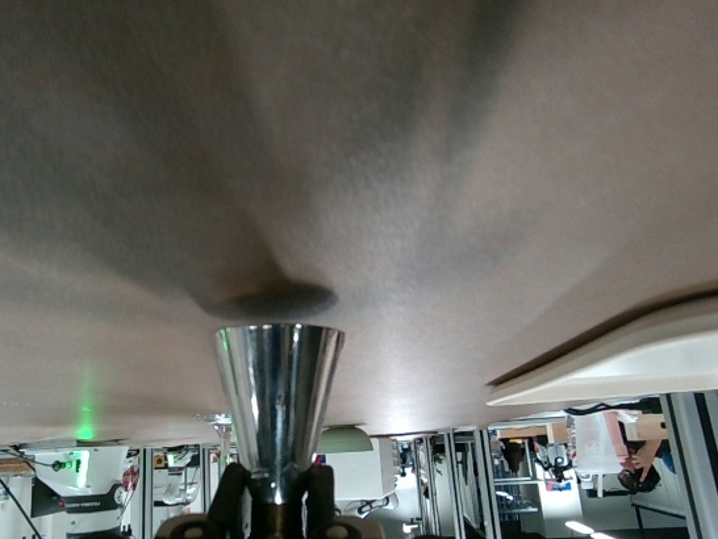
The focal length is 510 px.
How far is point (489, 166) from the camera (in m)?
0.08
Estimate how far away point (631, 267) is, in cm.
13.9
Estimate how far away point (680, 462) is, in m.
0.52
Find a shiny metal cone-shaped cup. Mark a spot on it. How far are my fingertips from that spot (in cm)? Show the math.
Where the fingertips would meet: at (277, 513), depth ≈ 16.4 cm
Shiny metal cone-shaped cup: at (276, 367), depth ≈ 13.7 cm
Forward = object depth − fingertip depth = 13.7 − 16.4 = -2.7 cm
Right of the fingertips ≈ 0.2 cm
Down from the fingertips ≈ -5.0 cm
Straight-line distance = √(forward² + right² + down²) = √((-2.7)² + 0.2² + (-5.0)²) = 5.7 cm
